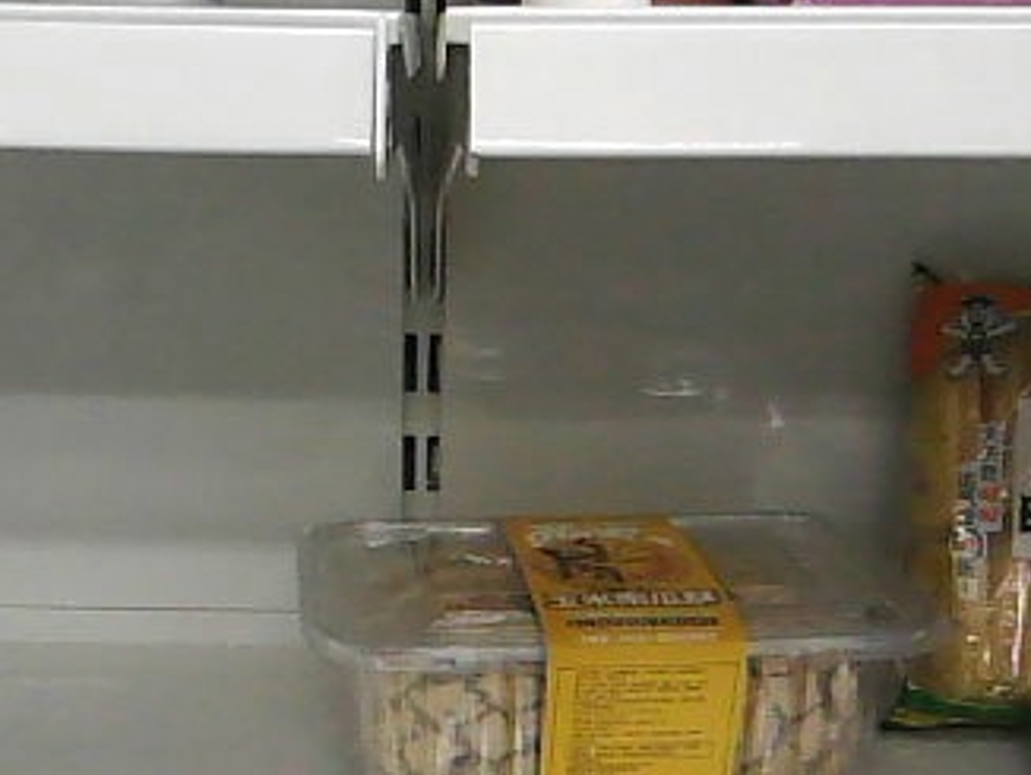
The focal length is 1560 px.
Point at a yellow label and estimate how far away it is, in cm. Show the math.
Position in the image: (640, 735)
Endpoints: (547, 680), (746, 669)
Size in pixels = √((746 − 547)² + (680 − 669)²) = 199 px
Physical size ≈ 7.1 cm
Depth = focal length × physical size / size in pixels = 1560 × 7.1 / 199 = 55.7 cm
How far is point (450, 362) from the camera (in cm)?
73.2
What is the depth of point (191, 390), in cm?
73.9
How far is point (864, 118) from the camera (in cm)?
33.5
